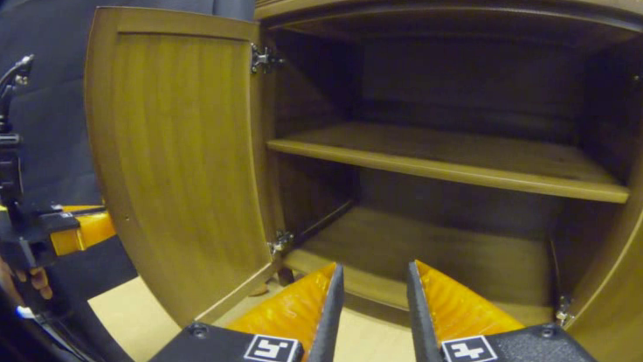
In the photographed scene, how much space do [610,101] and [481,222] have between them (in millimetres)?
460

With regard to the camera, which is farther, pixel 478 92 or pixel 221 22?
pixel 478 92

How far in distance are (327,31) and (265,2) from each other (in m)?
0.128

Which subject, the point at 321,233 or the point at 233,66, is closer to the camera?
the point at 233,66

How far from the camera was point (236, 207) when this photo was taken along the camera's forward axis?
0.428 m

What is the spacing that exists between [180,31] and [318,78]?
0.951 ft

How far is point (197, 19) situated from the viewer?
0.268 metres

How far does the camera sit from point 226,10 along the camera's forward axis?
88.5 centimetres

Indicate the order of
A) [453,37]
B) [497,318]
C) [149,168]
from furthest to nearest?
[453,37] > [149,168] > [497,318]

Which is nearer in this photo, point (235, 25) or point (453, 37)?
point (235, 25)

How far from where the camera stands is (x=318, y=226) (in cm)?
65.1

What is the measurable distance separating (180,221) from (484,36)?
0.584 metres

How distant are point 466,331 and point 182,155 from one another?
353 mm

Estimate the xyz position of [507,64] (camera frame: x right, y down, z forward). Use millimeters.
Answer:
(345, -251, 402)

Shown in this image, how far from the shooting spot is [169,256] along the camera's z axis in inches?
13.27

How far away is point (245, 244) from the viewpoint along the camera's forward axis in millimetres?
465

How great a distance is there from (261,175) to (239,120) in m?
0.111

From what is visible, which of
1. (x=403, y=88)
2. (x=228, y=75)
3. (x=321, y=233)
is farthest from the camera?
(x=321, y=233)

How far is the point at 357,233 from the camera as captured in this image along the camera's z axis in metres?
0.649

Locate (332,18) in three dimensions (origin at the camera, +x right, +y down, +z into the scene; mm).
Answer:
(4, -234, 305)

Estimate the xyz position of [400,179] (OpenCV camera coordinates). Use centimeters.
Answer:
(20.2, -0.2, 70.0)

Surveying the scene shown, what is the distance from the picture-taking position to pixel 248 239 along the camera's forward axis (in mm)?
466

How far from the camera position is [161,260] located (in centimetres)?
32.6
